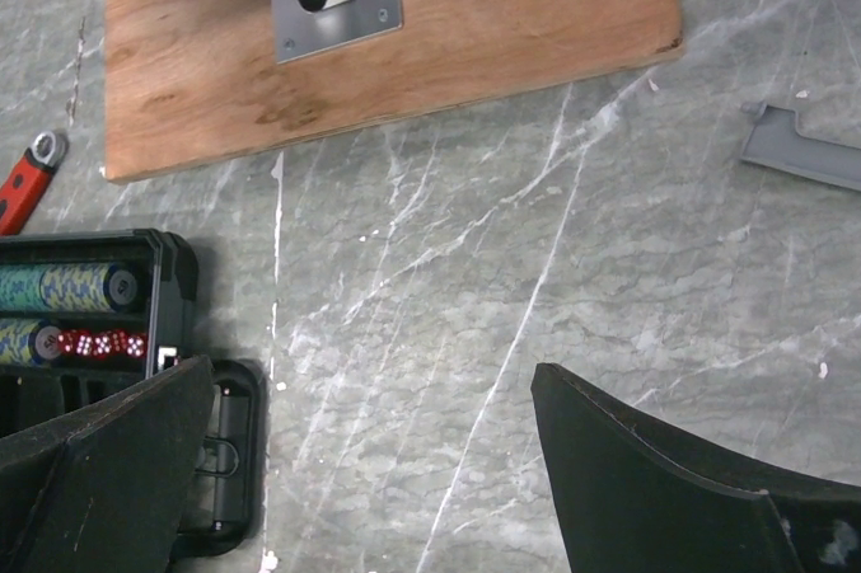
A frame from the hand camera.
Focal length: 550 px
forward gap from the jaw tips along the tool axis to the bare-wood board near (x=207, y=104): 31.7 centimeters
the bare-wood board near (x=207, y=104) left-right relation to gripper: left
